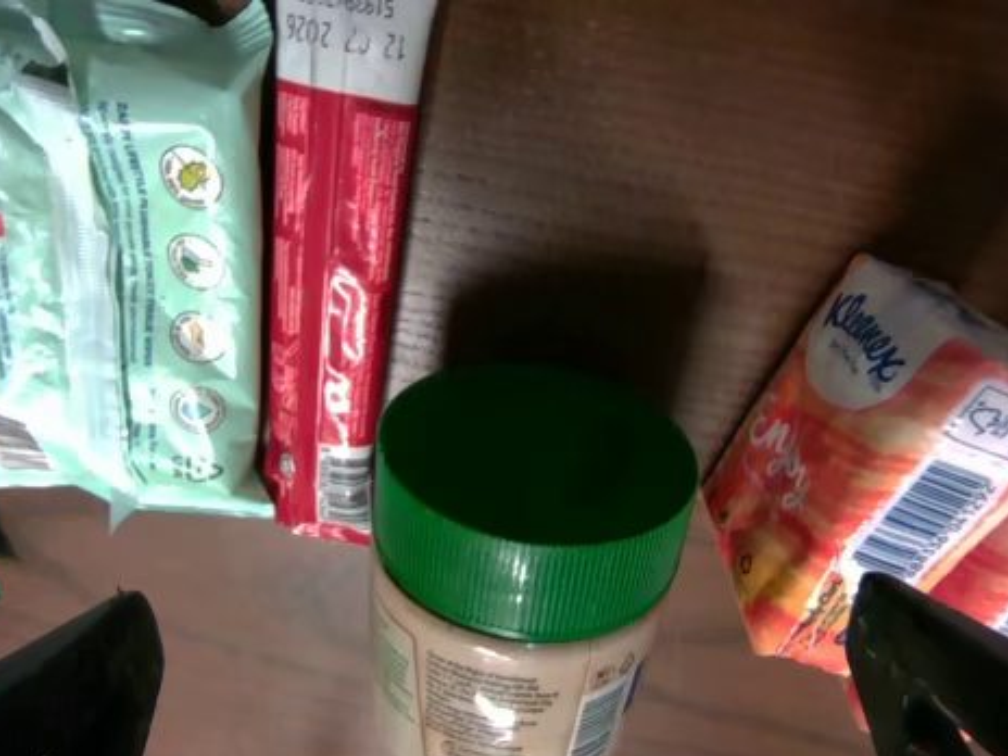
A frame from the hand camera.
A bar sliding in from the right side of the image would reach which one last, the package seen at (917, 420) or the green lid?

the green lid

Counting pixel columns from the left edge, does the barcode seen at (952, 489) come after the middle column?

yes

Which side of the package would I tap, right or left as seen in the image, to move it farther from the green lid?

left

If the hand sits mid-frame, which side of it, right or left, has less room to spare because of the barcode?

right

